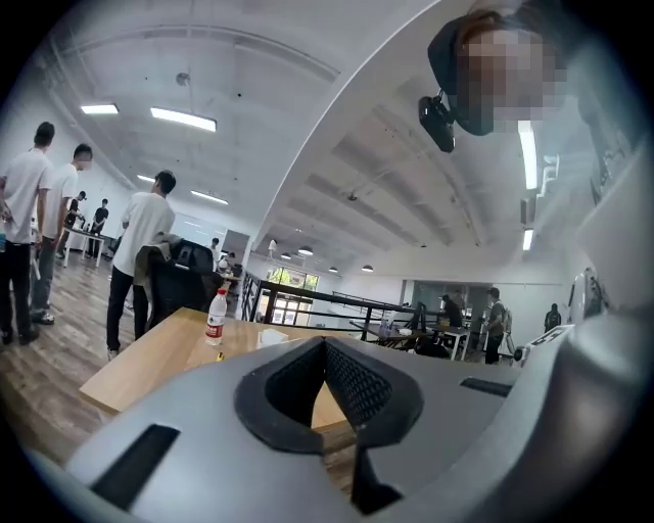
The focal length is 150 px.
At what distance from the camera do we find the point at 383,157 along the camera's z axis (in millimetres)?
2488

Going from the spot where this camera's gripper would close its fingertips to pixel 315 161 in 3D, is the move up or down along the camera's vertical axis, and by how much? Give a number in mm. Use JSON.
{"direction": "up", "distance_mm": 1008}

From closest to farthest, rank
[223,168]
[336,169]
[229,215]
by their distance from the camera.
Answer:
[336,169] → [223,168] → [229,215]

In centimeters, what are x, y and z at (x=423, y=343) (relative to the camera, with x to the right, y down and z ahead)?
(160.8, 133.6, 207.2)

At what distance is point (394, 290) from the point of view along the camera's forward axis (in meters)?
5.588

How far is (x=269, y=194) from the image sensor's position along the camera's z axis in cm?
464.8

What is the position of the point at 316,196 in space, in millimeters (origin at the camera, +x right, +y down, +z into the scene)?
(-234, -1895, 4277)

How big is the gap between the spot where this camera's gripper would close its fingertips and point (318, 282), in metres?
6.181

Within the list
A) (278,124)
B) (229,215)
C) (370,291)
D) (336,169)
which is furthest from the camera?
(370,291)

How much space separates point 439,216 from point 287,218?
5048mm

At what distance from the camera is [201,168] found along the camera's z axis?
347.7 cm

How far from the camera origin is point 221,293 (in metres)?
0.524

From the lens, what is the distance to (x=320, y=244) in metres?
6.725

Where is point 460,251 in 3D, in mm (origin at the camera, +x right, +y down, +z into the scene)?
(4683, -338, 4291)

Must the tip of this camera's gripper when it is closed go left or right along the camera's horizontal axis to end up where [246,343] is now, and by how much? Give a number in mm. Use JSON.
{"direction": "left", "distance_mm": 352}

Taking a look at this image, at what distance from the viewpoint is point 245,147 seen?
2834mm

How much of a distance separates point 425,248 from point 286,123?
5.869m

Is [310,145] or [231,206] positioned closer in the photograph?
[310,145]

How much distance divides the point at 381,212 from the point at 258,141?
382.0 cm

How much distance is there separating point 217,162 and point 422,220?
5.985m

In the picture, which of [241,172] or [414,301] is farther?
[414,301]

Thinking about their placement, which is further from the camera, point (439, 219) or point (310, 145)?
point (439, 219)

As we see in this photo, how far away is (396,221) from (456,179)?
258.0 centimetres

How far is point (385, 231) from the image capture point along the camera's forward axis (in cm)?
528.0

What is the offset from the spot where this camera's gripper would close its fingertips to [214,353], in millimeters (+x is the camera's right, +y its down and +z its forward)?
(-399, 276, 320)

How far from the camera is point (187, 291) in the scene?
0.811m

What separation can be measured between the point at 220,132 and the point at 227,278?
340.5 cm
